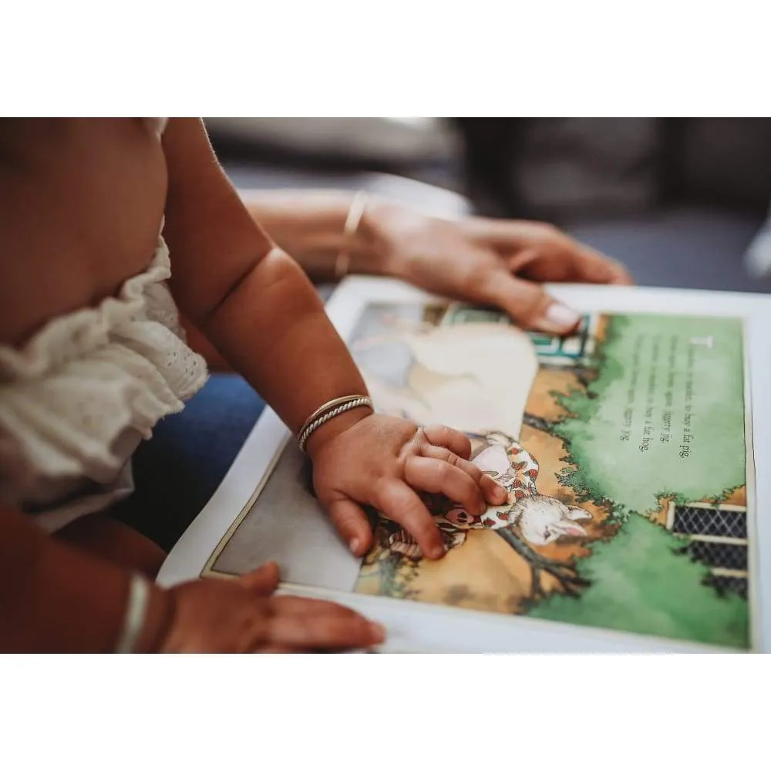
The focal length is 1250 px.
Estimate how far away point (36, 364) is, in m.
0.494
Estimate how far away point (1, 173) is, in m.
0.487
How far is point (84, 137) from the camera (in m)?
0.504
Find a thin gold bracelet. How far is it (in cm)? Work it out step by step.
Pixel: (350, 233)
Edge pixels: (337, 280), (362, 190)
Size in the image = sqrt((362 - 337)**2 + (280 - 190)**2) = 93 px
Real size ~ 5.6 cm
Depth = focal length * real size / size in the image = 1250 * 5.6 / 93 = 75.3 cm
